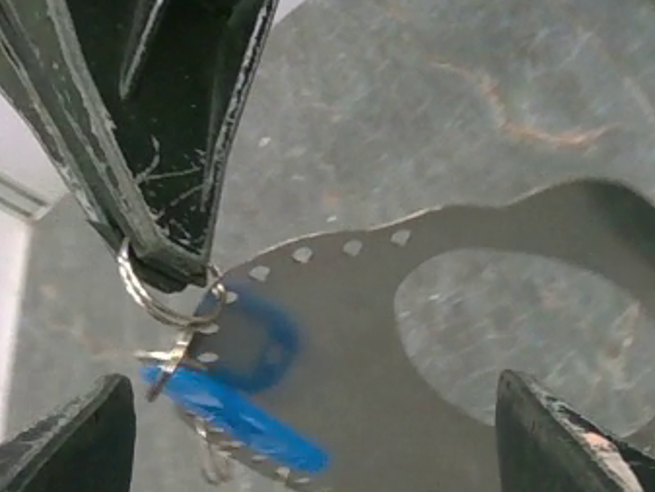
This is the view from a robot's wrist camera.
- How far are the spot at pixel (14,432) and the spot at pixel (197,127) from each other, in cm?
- About 73.6cm.
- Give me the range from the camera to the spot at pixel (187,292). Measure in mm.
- 159mm, roughly.
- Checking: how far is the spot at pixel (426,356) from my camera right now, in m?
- 0.528m, roughly.
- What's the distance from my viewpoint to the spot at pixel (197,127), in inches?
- Approximately 6.8in.
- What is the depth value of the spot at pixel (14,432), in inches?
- About 32.3in.
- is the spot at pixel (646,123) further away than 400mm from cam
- yep
